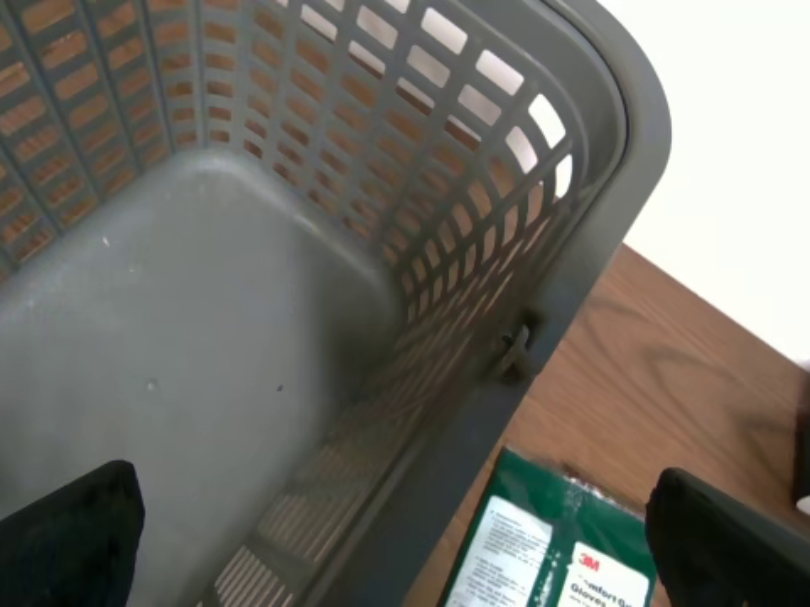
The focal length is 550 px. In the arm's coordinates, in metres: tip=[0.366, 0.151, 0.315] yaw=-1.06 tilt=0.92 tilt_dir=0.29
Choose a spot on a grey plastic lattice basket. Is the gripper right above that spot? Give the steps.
Grey plastic lattice basket: at (368, 166)
Going straight down, the gripper lands at: (265, 537)
Error right in the image ≈ 0.039 m
Error up in the image ≈ 0.241 m
Image right, in the arm's axes = (cos(yaw), sin(yaw)) = (cos(-1.06), sin(-1.06)) = (0.489, -0.872)
Image up, in the arm's axes = (-sin(yaw), cos(yaw)) = (0.872, 0.489)
Move = error right × image right + error up × image up = 0.039 × (0.489, -0.872) + 0.241 × (0.872, 0.489) = (0.229, 0.084) m
Target = tip + move = (0.366, 0.151) + (0.229, 0.084) = (0.595, 0.235) m
Distance to move = √(0.229² + 0.084²) = 0.244 m
Lined up (within 0.02 m)? 0.244 ≥ 0.02, so no
